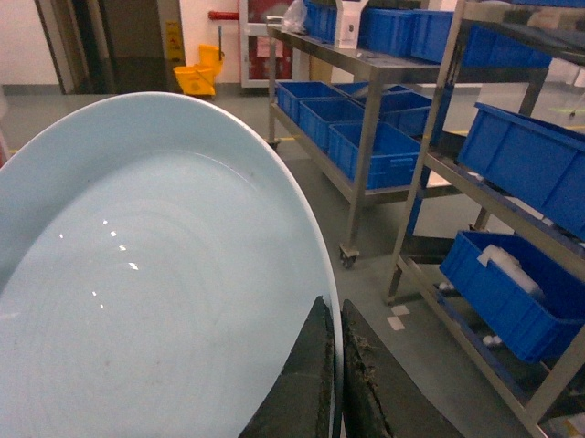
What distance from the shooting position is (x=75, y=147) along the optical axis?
14.2 centimetres

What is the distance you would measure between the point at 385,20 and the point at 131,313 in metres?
1.831

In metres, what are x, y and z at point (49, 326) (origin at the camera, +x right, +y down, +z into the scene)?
(-0.096, 0.039, 0.141)

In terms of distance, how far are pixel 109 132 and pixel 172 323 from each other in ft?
0.250

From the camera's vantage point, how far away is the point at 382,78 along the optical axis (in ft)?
4.200

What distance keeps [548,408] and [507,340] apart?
23.4 cm

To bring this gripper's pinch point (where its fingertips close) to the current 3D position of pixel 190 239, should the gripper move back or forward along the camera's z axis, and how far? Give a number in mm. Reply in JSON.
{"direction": "forward", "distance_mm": 32}

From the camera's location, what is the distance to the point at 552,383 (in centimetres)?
81.5

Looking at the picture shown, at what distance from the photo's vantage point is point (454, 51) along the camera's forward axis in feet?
3.311

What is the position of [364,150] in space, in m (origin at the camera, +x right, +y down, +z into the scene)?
(0.257, -0.295, 1.408)

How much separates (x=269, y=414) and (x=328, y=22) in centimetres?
215.2

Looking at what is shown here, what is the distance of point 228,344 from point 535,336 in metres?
1.113

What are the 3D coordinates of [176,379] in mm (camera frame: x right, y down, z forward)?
(-39, 50, 119)

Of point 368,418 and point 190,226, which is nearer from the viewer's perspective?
point 368,418

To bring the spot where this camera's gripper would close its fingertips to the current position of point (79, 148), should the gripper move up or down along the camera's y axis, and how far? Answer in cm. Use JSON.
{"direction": "up", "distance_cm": 5.4}

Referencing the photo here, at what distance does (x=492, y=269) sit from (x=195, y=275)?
3.822 ft

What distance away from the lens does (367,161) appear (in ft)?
4.729

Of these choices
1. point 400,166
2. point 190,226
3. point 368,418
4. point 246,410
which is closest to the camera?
point 368,418

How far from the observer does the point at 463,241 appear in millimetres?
1216

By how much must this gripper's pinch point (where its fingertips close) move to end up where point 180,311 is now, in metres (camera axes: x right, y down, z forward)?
(-0.049, 0.006, 0.024)

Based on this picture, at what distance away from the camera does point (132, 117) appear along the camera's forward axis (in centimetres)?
13.4

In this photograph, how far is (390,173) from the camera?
61.11 inches

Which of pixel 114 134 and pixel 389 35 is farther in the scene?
pixel 389 35

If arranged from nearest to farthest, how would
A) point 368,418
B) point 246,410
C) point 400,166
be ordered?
point 368,418
point 246,410
point 400,166

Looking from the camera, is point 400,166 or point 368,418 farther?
point 400,166

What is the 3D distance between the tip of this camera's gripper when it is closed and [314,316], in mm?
17

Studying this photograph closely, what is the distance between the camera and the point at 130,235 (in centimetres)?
14.4
